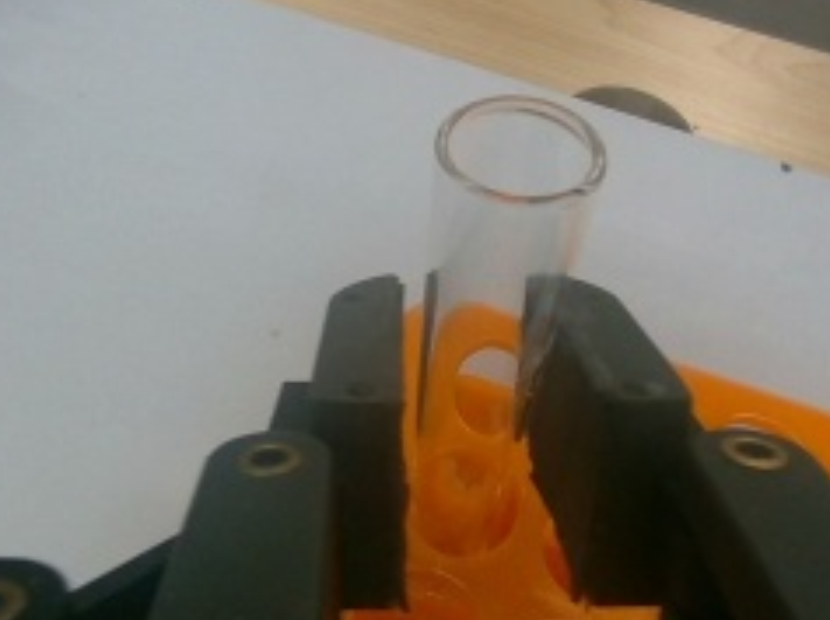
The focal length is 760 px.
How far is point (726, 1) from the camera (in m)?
1.50
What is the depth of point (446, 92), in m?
0.24
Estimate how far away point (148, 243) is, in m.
0.20
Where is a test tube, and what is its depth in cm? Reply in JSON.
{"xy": [520, 148], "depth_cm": 7.4}
